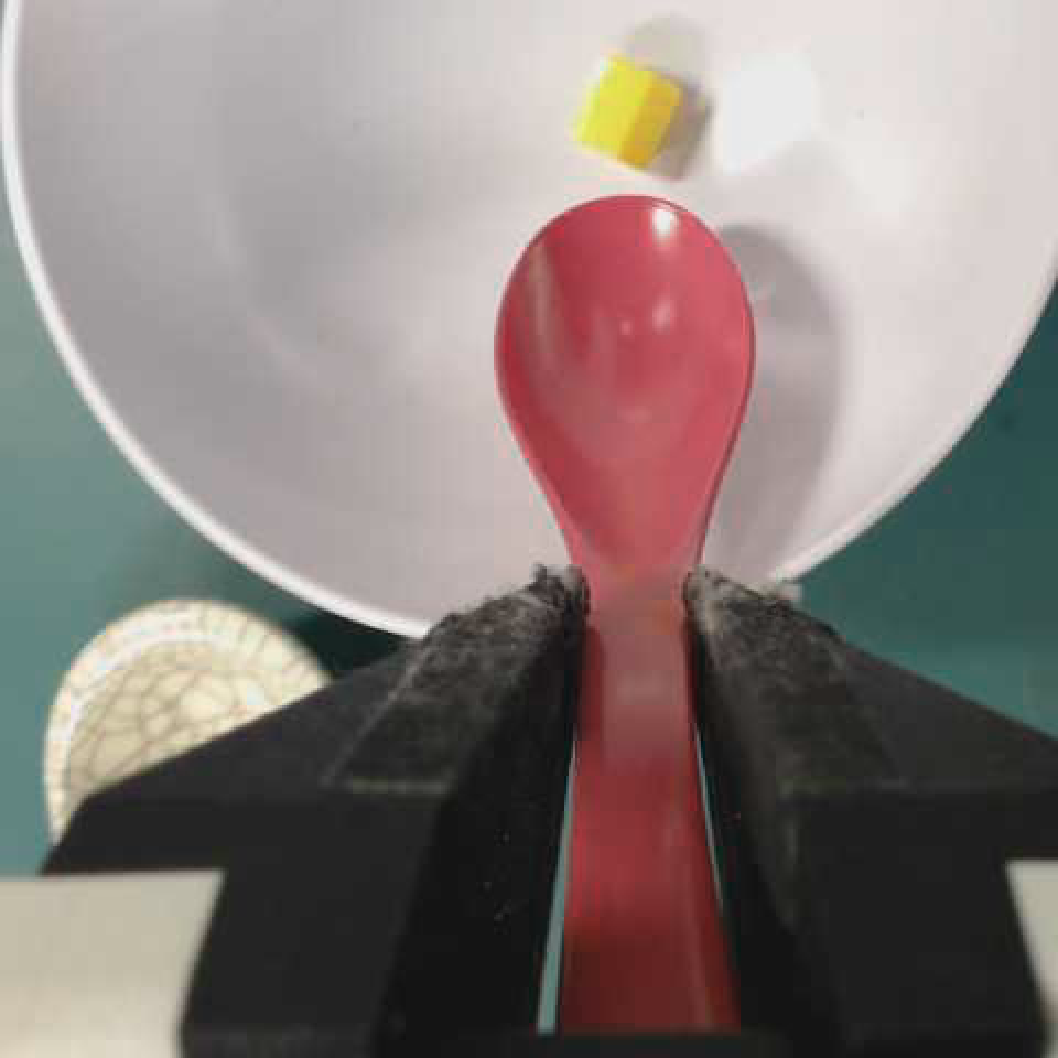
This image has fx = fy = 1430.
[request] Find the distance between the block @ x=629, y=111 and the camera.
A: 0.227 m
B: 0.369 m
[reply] A
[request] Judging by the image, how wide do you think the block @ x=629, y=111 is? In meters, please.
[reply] 0.013 m
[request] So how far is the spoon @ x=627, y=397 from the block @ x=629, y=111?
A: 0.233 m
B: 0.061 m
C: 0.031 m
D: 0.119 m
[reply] B
